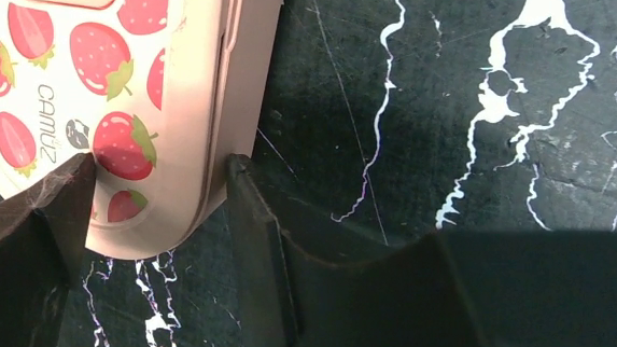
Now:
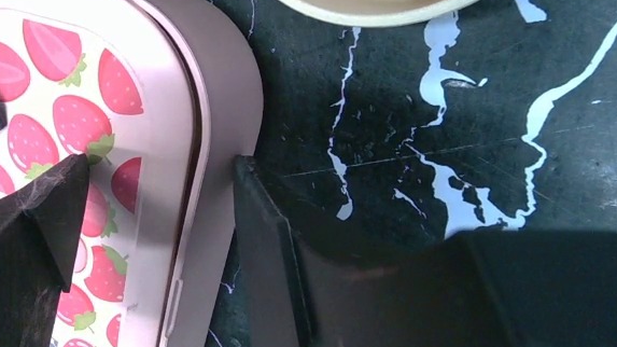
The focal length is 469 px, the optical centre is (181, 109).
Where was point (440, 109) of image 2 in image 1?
out of view
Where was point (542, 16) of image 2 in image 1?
out of view
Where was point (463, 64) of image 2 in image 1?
out of view
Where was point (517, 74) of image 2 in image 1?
out of view
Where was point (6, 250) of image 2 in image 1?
on the gripper
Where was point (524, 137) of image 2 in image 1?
out of view
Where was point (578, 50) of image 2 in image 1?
out of view
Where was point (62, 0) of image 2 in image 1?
out of view
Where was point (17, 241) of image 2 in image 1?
on the gripper
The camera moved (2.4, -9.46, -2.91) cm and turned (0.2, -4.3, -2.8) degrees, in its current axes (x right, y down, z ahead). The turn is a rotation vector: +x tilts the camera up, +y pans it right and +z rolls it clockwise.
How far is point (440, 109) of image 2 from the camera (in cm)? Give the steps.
In image 1: out of view, so can't triangulate
Depth by eye ≈ 13.1 cm
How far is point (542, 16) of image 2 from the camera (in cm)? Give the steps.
In image 1: out of view, so can't triangulate
Depth by eye ≈ 11.3 cm
